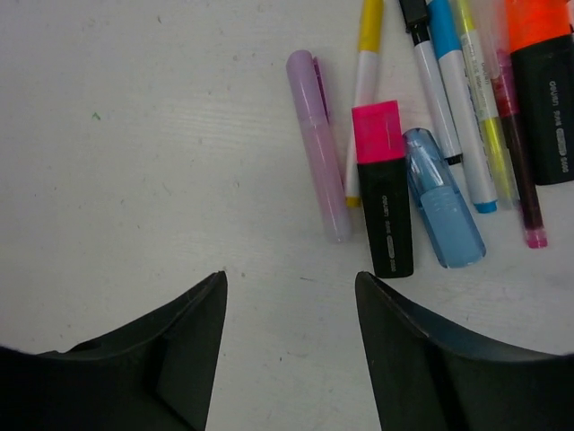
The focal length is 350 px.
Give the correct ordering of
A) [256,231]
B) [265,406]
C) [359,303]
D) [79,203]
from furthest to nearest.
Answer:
[79,203] > [265,406] > [256,231] > [359,303]

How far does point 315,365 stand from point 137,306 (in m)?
0.153

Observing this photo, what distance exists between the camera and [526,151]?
19.2cm

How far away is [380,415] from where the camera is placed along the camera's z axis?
0.352 feet

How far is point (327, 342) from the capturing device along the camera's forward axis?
248 millimetres

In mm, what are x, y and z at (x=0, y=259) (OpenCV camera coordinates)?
(-275, 36, 327)

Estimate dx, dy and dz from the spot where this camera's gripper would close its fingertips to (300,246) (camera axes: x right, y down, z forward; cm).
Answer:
(0.6, -0.1, 9.3)

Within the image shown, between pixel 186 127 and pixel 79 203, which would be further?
pixel 79 203

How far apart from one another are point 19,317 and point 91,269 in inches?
4.23

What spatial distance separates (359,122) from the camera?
20.1 centimetres

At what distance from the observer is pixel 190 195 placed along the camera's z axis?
260 millimetres

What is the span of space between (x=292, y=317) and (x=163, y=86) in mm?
190

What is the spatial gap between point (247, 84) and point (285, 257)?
12.0cm

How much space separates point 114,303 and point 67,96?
0.173 m

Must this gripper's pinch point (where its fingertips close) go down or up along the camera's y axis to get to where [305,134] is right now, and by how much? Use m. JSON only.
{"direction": "up", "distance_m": 0.072}

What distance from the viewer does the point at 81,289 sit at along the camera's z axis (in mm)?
304

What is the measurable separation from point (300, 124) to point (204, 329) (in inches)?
5.95

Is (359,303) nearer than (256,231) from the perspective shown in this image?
Yes

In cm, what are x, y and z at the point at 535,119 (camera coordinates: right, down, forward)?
(12.8, -5.4, 18.5)

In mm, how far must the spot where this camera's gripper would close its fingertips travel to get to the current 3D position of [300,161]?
102

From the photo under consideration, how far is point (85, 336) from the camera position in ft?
1.022

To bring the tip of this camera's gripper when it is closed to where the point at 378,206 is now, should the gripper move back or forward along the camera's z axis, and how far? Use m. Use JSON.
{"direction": "forward", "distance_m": 0.058}

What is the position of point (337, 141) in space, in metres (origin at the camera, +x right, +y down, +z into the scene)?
(0.028, -0.051, 0.226)

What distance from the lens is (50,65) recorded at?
0.278 meters

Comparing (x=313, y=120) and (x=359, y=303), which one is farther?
(x=313, y=120)

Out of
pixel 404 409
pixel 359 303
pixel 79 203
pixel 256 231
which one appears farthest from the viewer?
pixel 79 203

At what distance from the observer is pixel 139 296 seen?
288 millimetres
